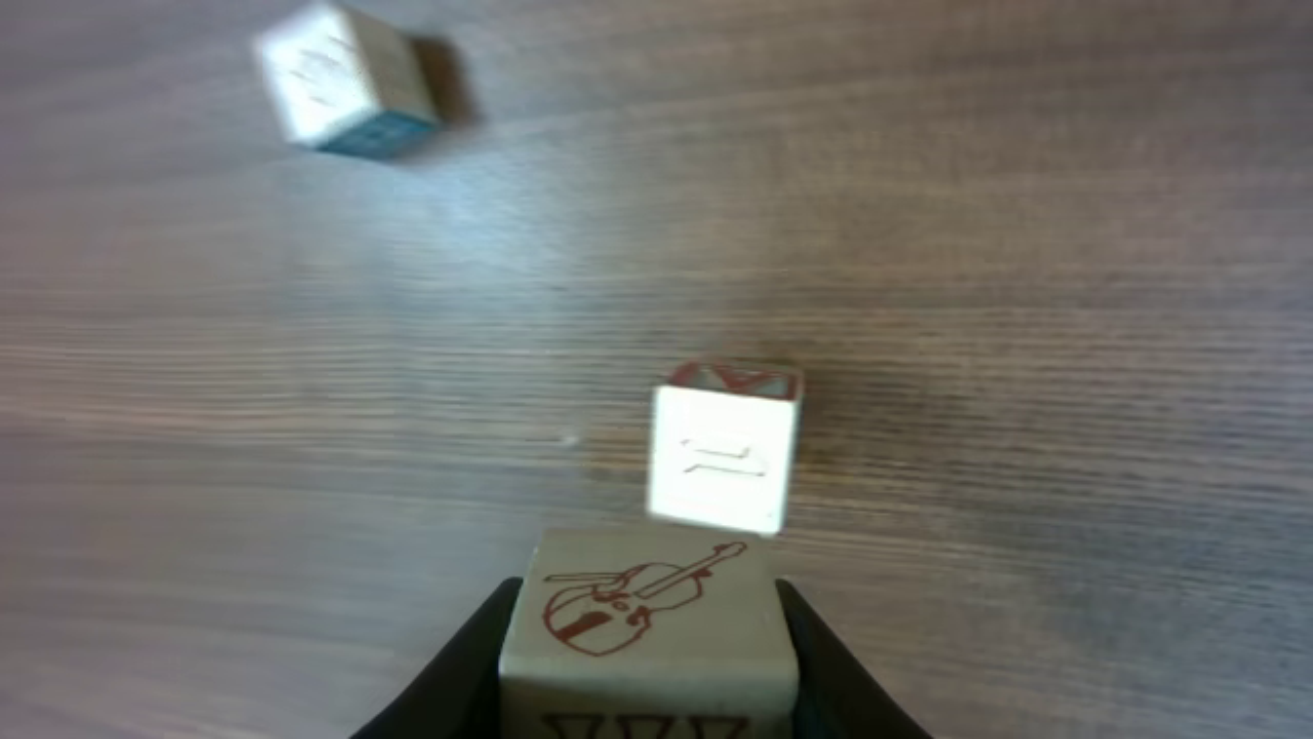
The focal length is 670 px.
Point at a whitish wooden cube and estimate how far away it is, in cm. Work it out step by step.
Location: (649, 647)
Edge pixels: (507, 632), (786, 632)
Size in pixels = 786 − 507 = 279 px
Actual size ≈ 3.2 cm
Distance = focal length × actual size ÷ size in pixels = 670 × 3.2 ÷ 279 = 7.7 cm
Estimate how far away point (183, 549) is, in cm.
27.8
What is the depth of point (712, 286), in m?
0.197
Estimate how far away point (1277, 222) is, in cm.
15.8
